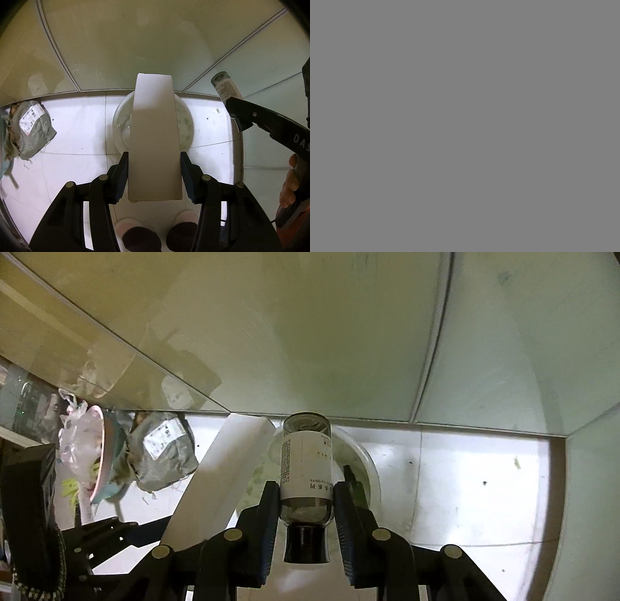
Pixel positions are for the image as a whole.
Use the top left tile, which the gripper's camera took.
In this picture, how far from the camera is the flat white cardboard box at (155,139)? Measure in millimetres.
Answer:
114 millimetres.
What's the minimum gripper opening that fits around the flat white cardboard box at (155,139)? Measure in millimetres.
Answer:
48 millimetres.
